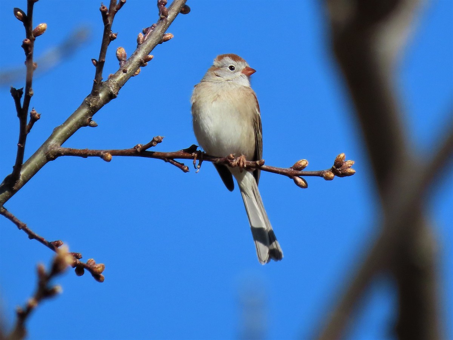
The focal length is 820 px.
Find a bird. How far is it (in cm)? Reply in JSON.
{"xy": [234, 136], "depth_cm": 55.8}
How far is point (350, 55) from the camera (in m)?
0.261
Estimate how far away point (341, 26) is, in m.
0.263
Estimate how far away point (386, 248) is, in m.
0.250
